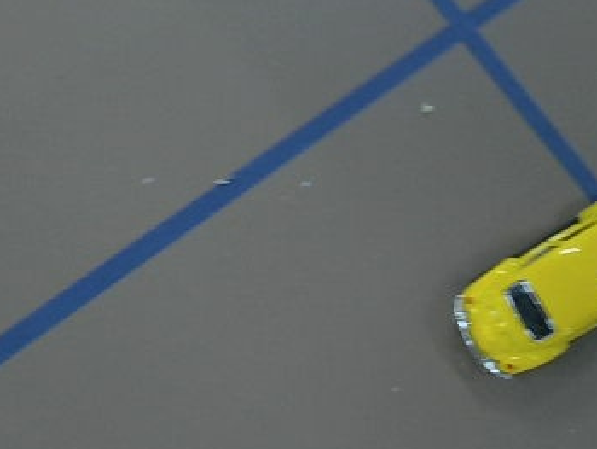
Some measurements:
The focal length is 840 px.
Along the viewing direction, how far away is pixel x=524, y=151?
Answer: 38.9 centimetres
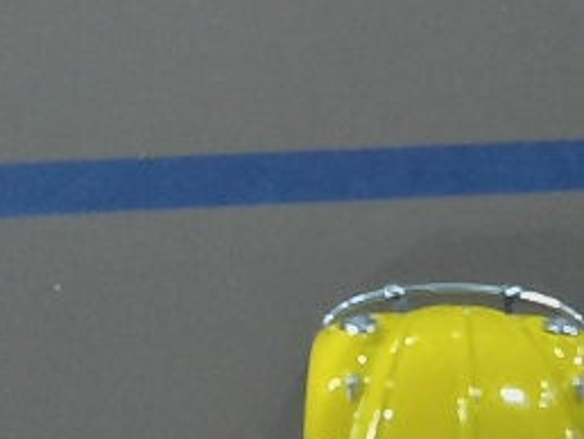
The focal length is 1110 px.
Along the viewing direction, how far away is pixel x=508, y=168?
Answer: 20.5 centimetres
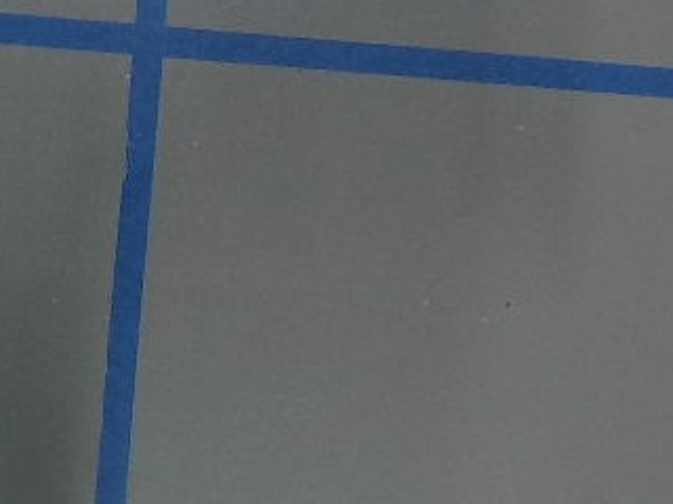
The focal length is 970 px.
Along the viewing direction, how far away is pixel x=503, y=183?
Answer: 33.5 centimetres
